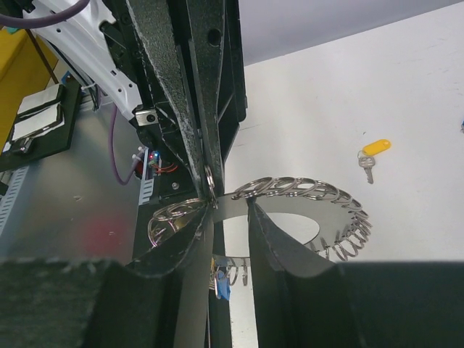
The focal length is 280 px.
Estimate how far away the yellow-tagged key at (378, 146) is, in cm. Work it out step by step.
True span ≈ 4.6 cm
Endpoints: (364, 153), (389, 142)
Apparent span = √((389 − 364)² + (153 − 142)²) = 27 px
Depth = focal length × true span ÷ apparent span = 280 × 4.6 ÷ 27 = 47.7 cm
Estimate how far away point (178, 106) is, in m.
0.140
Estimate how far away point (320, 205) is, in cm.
16.4
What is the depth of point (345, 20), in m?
0.711
